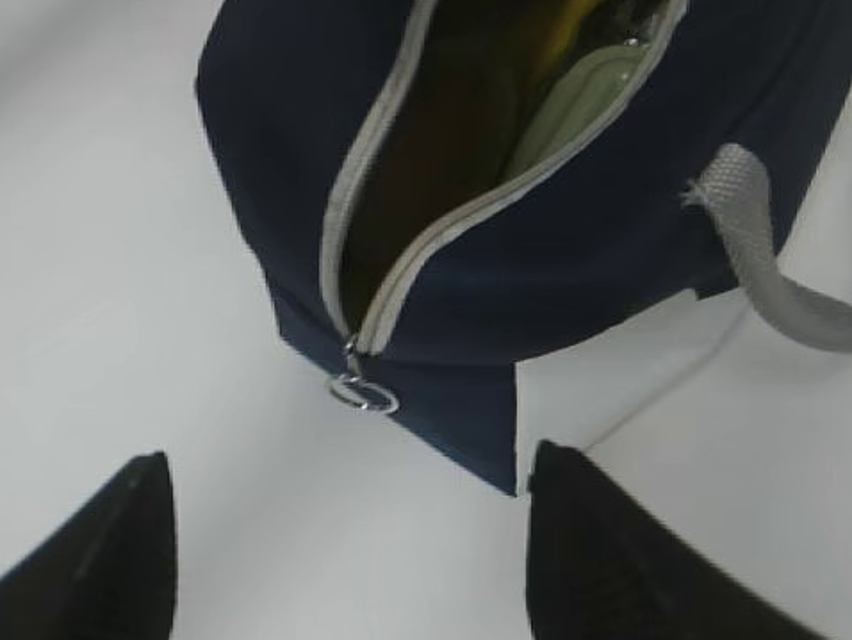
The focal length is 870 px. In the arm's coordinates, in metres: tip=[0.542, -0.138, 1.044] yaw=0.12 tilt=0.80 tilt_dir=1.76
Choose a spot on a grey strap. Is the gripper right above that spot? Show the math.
Grey strap: at (731, 189)
Where the gripper would land: (388, 617)
Gap right in the picture ≈ 0.090 m
Gap up in the picture ≈ 0.087 m
Picture right, in the arm's axes = (cos(yaw), sin(yaw)) = (cos(0.12), sin(0.12)) = (0.993, 0.120)
Picture up, in the arm's axes = (-sin(yaw), cos(yaw)) = (-0.120, 0.993)
Move = gap right × picture right + gap up × picture up = 0.090 × (0.993, 0.120) + 0.087 × (-0.120, 0.993) = (0.079, 0.097) m
Goal = tip + move = (0.542, -0.138) + (0.079, 0.097) = (0.621, -0.041) m
Distance to move = √(0.079² + 0.097²) = 0.125 m
Lined up (within 0.02 m)? 0.125 ≥ 0.02, so no
